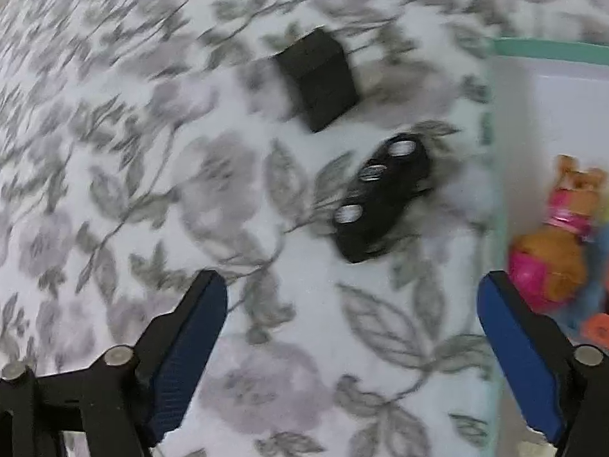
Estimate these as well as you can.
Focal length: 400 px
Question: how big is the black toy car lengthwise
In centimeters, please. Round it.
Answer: Around 7 cm.

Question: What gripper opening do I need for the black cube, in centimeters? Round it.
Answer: Around 4 cm.

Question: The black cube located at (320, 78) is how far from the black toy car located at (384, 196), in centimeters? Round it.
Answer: Around 8 cm.

